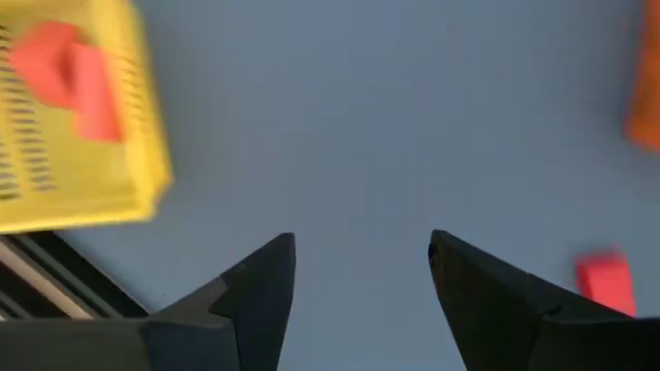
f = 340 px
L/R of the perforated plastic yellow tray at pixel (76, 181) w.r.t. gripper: left
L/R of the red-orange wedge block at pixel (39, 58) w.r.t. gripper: left
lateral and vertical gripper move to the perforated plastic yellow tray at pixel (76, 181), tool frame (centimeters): left by 21.0, down by 2.7
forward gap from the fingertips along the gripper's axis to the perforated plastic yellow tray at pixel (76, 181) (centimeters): 14.6
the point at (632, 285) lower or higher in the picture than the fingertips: lower
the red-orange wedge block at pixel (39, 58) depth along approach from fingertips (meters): 0.135
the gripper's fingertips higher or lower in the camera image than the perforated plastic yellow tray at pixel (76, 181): lower
